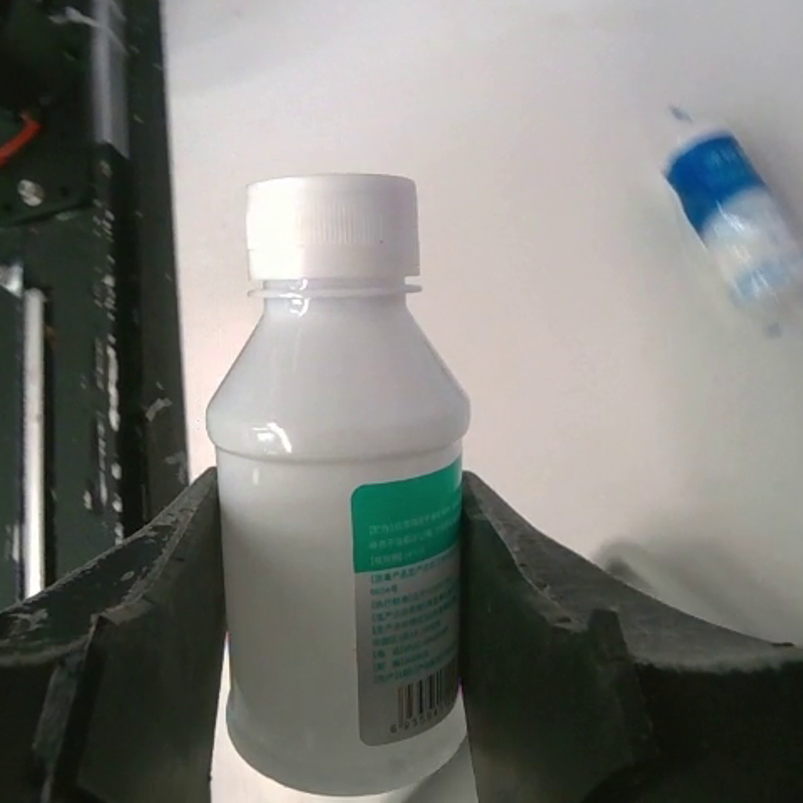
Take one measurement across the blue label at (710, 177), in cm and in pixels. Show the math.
True size ≈ 2.9 cm
Edge pixels: (691, 148), (726, 201)
Size in the image = sqrt((726 - 691)^2 + (201 - 148)^2) = 64 px
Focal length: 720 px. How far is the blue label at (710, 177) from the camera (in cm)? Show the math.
Distance from the camera = focal length * true size / size in the image = 720 * 2.9 / 64 = 32.6 cm
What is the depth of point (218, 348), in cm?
38.8
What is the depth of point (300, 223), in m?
0.107
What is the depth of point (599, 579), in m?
0.090
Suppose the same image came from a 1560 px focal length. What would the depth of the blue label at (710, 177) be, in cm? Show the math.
Distance from the camera = focal length * true size / size in the image = 1560 * 2.9 / 64 = 70.7 cm
